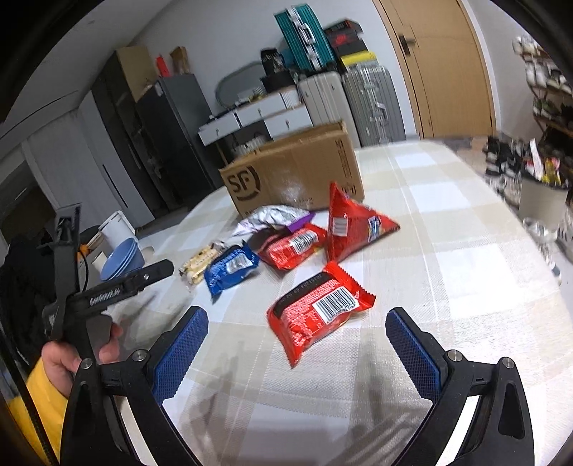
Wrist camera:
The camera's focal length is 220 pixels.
is the open cardboard box at pixel (294, 172) more distant from the lens than the spot at (139, 171)
(A) Yes
(B) No
Answer:
(B) No
is the silver-purple bag at pixel (275, 217) more distant from the lens than the red triangular bag at pixel (354, 222)
(A) Yes
(B) No
Answer:
(A) Yes
is the yellow biscuit pack at pixel (200, 263) more distant from the lens than the blue pack at pixel (231, 269)
(A) No
(B) Yes
Answer:
(B) Yes
is the spot at (317, 158) more distant from the lens than the spot at (130, 124)
(A) Yes
(B) No
Answer:
(B) No
is the spot at (353, 340) more distant from the lens than the spot at (269, 192)
(A) No
(B) Yes
Answer:
(A) No
how far between the blue pack at pixel (231, 269) and the silver-purple bag at pixel (275, 217)
(A) 16.9 centimetres
(B) 8.8 centimetres
Answer:
(B) 8.8 centimetres
depth of the spot at (165, 104)
(A) 83.3 centimetres
(B) 156.9 centimetres
Answer:
(B) 156.9 centimetres
